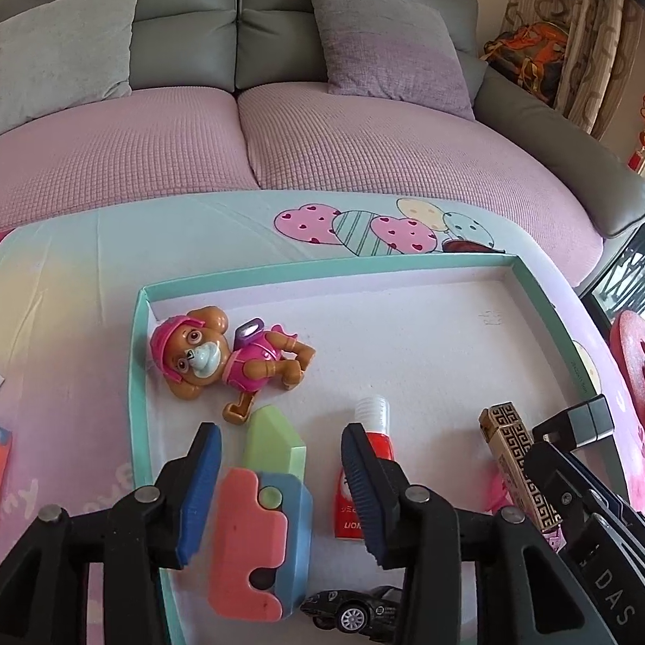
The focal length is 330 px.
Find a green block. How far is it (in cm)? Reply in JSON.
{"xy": [275, 445], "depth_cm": 15.1}
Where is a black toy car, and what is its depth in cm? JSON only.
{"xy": [353, 614], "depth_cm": 9.8}
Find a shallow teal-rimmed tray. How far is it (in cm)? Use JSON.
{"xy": [142, 385], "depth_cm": 15.9}
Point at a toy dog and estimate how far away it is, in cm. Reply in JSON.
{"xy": [220, 358], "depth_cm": 15.9}
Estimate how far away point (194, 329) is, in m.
0.16
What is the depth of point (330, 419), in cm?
17.4
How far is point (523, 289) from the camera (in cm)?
22.4
